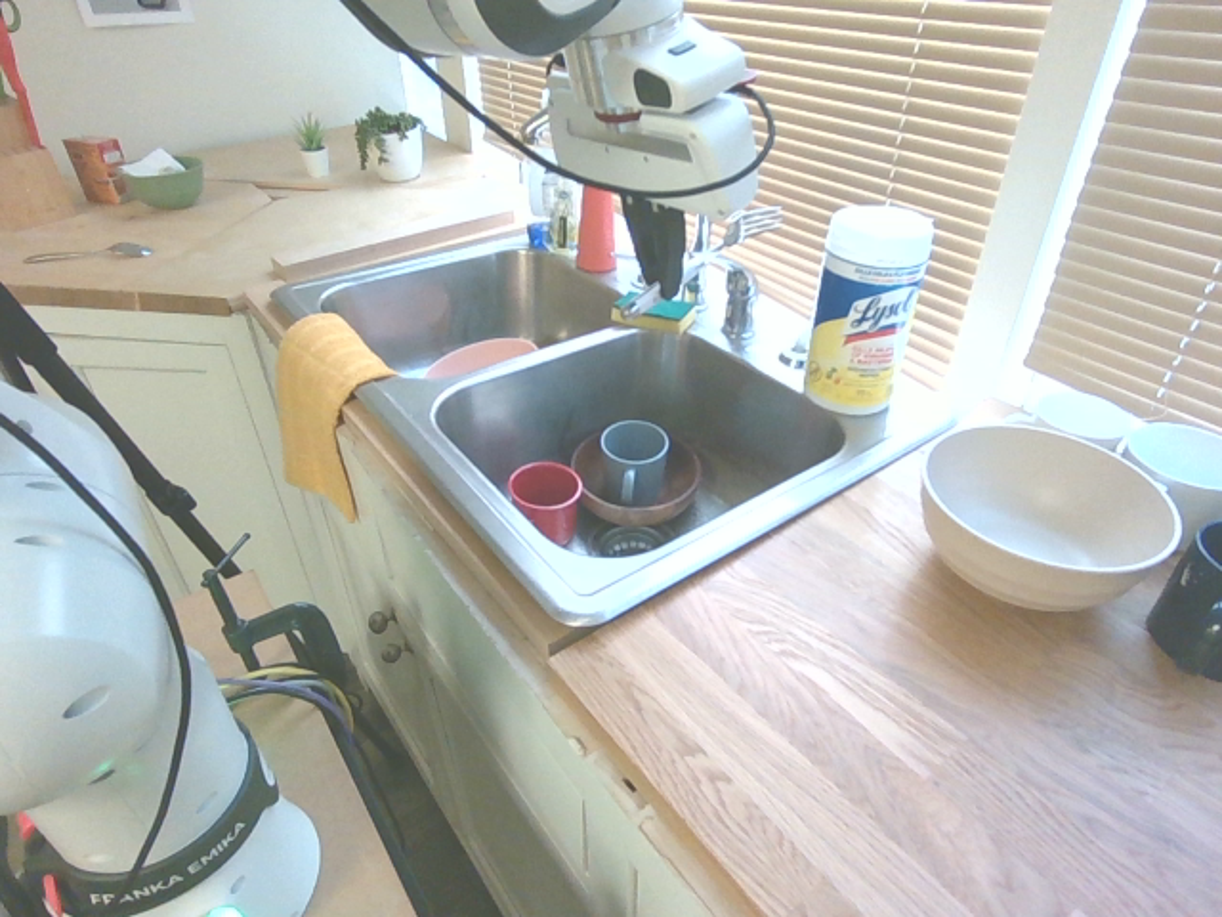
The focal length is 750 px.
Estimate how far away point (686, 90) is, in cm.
46.4
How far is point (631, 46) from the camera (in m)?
0.48
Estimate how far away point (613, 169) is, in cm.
58.4
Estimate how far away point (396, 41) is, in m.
0.49
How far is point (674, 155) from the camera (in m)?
0.52
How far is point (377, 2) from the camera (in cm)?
46.0
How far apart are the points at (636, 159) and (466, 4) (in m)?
0.18
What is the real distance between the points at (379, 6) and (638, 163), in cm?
19.7
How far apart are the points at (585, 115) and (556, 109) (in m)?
0.03
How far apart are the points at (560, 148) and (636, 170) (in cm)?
9.6
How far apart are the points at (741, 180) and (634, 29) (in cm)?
11.5
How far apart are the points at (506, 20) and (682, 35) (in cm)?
13.5
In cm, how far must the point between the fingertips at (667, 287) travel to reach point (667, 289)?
1.6
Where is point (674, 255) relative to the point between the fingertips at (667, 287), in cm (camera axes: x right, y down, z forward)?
0.4, -1.9, -3.4
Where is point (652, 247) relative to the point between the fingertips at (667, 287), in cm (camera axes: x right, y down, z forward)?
-1.5, -2.7, -2.9
